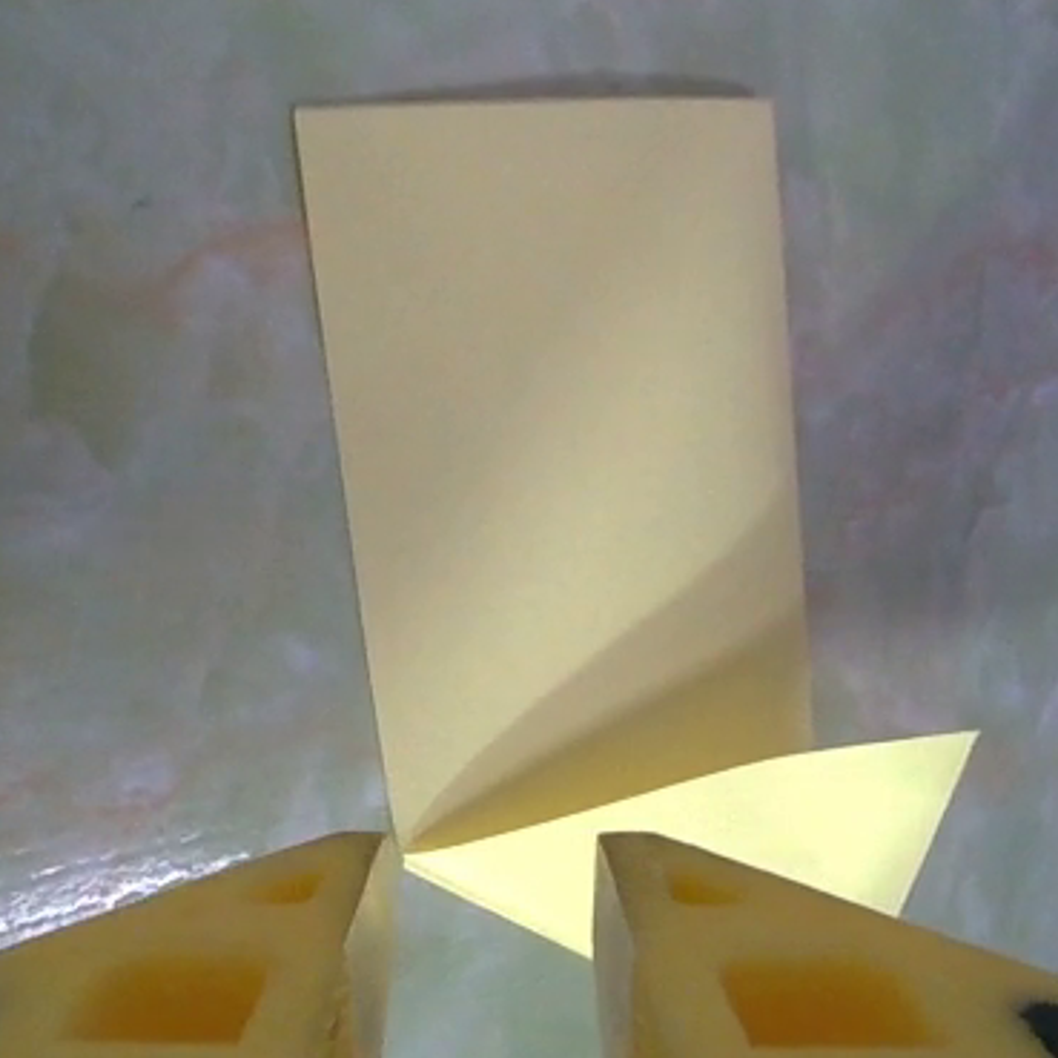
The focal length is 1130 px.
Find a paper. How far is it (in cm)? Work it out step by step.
Pixel: (551, 279)
Opposite edges: (532, 105), (591, 814)
Span in pixels = sqrt((591 - 532)**2 + (814 - 105)**2) = 711 px
Actual span ~ 11.1 cm
Distance = focal length * actual span / span in pixels = 1130 * 11.1 / 711 = 17.6 cm
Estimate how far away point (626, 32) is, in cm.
17.6
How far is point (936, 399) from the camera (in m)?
0.255
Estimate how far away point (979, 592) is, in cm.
27.8
